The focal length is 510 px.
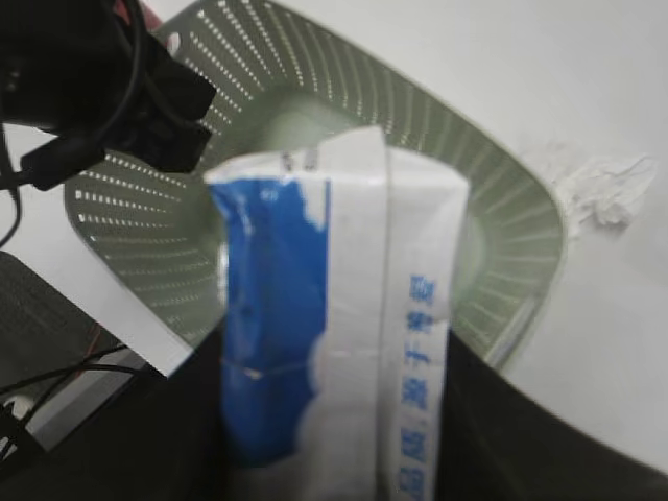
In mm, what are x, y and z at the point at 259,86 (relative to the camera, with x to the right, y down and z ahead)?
(-53, -101, 356)

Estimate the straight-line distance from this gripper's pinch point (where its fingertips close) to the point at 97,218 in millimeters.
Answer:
222

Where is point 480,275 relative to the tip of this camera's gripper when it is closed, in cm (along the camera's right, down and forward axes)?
(9.6, 0.3, 21.7)

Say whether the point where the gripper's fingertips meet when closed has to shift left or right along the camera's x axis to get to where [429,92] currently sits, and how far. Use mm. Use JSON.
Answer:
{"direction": "right", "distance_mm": 51}

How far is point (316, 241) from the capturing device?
0.236 feet

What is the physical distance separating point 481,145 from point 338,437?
227 millimetres

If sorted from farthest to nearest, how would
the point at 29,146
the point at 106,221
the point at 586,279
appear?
the point at 29,146, the point at 586,279, the point at 106,221

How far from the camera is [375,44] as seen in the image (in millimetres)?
370

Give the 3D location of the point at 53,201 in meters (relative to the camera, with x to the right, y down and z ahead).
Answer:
(-0.222, -0.023, 0.406)

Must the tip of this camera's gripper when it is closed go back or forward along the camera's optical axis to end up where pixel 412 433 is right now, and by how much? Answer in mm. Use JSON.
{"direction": "back", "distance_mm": 41}

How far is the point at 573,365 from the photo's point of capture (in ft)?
1.082

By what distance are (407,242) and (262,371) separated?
2.8cm

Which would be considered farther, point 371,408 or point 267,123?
point 267,123

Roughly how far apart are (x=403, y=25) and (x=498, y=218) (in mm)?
154

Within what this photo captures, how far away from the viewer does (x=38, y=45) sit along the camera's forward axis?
0.178m

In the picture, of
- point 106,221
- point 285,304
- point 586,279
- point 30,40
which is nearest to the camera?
point 285,304

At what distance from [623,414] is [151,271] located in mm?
302

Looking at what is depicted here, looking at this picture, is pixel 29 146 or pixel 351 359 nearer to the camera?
pixel 351 359

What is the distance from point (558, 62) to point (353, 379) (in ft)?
1.107

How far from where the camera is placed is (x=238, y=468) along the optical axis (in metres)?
0.078

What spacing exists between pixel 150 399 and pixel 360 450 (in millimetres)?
33

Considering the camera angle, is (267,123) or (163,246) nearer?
(163,246)

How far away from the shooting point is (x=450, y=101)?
35.7 cm

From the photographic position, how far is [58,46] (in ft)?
0.600

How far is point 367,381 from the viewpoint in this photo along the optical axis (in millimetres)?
77

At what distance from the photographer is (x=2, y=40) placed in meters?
0.169

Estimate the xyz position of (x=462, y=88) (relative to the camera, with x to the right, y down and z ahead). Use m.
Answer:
(0.088, -0.099, 0.356)
